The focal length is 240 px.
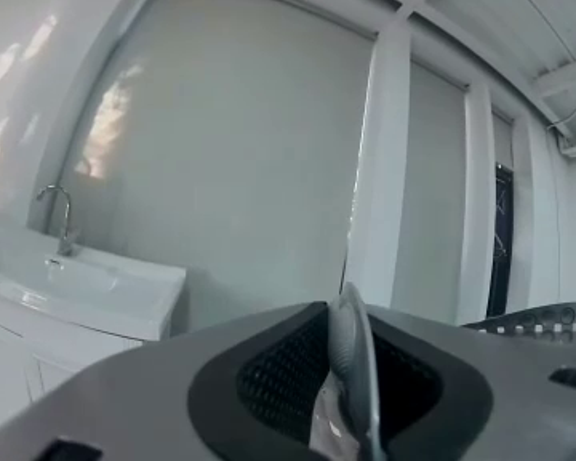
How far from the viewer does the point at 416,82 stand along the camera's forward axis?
1449 mm

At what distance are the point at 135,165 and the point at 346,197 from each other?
1100 millimetres

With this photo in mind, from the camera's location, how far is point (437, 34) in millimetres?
1276

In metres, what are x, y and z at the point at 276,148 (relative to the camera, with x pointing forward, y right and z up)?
(1.225, -0.071, 0.427)

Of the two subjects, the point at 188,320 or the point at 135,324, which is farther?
the point at 188,320

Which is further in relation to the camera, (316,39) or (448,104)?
(448,104)

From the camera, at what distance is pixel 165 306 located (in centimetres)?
67.3

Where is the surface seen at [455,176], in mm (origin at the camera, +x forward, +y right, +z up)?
(1539, 1261, 373)

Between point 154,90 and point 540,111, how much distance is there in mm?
3629

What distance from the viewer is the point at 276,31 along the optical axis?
1.189 metres

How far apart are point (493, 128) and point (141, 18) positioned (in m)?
3.016

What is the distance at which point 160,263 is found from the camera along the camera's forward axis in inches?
43.65

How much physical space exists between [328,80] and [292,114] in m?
0.354

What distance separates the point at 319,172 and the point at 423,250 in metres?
0.874

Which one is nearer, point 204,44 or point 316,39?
point 204,44

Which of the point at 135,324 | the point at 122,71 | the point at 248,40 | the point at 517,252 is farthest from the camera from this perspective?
the point at 517,252

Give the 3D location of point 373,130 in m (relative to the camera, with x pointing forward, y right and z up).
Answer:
(1.267, 0.491, 0.577)

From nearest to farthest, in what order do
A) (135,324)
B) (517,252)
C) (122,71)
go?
(135,324)
(122,71)
(517,252)

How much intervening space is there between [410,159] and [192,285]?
147.7 centimetres

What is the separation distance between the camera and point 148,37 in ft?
3.356

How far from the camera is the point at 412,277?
1.439 metres

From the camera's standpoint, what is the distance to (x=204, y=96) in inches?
44.16

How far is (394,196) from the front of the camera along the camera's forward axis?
4.061ft
